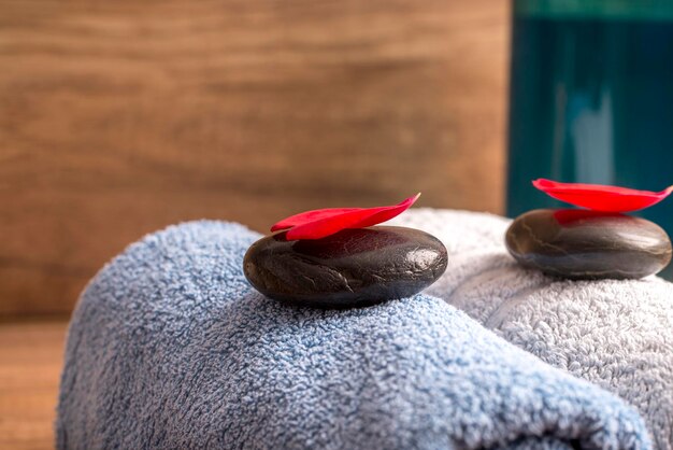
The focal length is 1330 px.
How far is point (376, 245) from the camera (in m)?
0.388
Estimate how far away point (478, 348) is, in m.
0.352
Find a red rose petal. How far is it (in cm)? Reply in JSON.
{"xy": [338, 220], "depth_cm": 39.3}
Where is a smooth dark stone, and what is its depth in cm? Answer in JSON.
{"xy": [346, 267], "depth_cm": 38.2}
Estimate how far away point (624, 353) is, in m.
0.396
